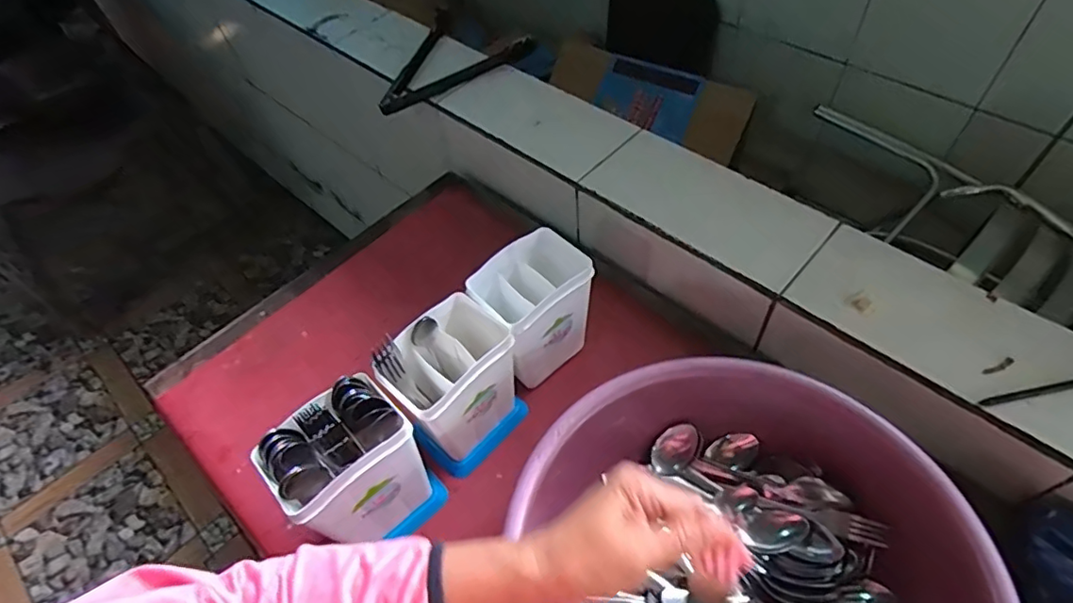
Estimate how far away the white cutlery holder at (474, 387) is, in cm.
62.8
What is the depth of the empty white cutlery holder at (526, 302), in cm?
68.7
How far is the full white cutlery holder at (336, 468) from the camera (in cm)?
57.2
